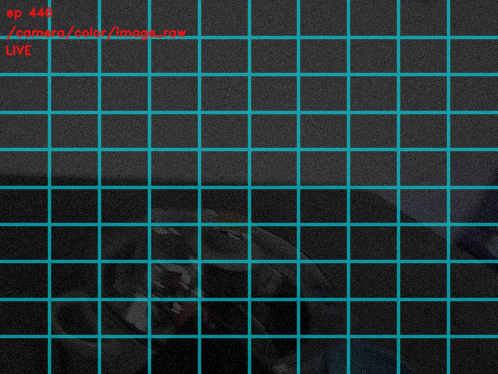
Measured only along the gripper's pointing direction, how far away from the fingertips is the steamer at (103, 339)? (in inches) 7 inches.
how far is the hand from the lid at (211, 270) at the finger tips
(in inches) 10 inches.
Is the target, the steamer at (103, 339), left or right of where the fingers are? Left.
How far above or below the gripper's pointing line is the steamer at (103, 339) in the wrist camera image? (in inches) 5 inches down.
